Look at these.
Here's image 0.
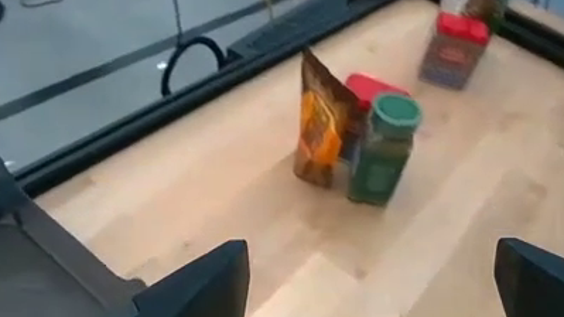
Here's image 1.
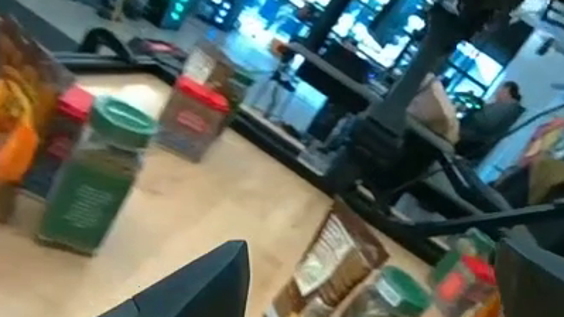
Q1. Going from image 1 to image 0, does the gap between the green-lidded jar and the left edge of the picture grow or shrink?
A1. Grow.

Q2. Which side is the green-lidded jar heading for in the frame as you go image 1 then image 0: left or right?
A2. Right.

